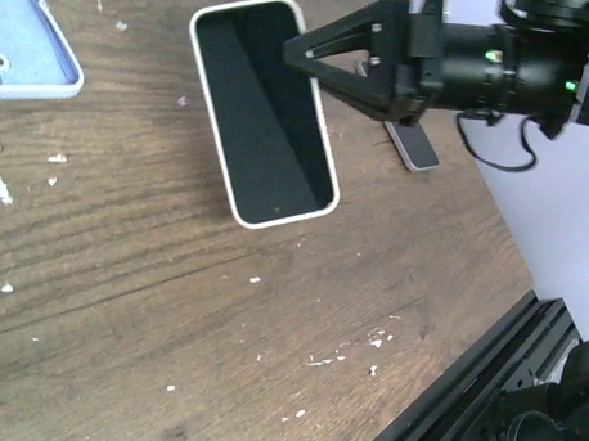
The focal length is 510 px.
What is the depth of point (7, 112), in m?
0.293
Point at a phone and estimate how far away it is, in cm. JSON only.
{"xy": [268, 120], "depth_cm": 35.5}
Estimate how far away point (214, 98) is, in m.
0.340
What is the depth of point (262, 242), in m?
0.399
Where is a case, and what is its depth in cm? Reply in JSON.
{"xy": [4, 34], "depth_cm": 30.4}
